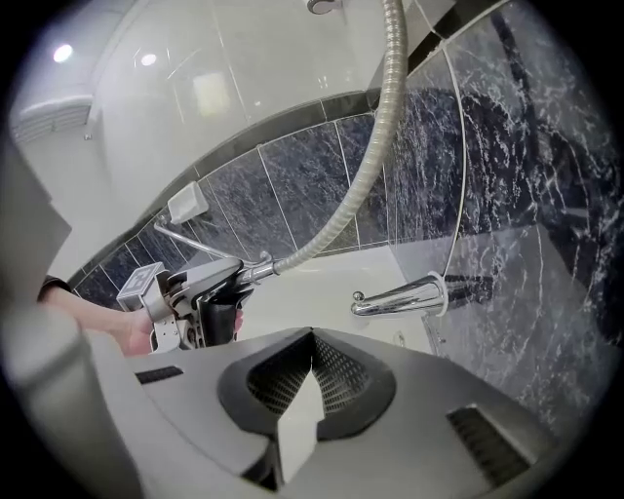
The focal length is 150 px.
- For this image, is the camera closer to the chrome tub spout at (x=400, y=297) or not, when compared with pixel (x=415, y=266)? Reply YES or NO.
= YES
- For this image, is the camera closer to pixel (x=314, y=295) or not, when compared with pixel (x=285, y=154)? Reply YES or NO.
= NO
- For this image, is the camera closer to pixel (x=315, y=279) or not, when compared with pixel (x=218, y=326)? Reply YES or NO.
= NO
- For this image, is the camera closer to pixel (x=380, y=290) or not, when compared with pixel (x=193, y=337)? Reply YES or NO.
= NO
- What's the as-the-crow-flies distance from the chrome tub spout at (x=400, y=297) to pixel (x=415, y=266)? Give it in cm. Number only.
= 11.5
